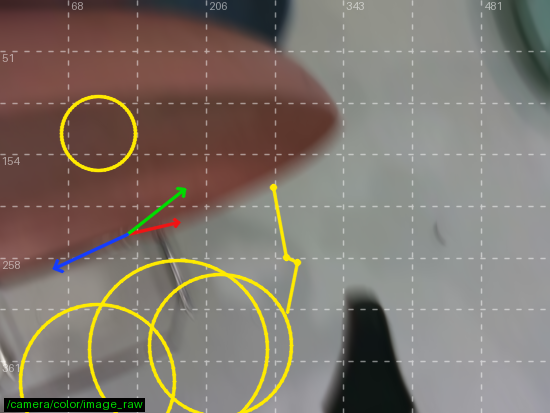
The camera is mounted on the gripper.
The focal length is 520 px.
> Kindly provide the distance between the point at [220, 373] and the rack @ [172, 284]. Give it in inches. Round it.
2
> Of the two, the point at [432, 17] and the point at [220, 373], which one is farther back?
point at [432, 17]
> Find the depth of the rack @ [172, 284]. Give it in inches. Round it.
10
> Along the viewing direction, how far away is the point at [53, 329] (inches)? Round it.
10
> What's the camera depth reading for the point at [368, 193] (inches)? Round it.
12
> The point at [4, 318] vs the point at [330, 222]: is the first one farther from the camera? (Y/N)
N
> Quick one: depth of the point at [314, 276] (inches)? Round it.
11
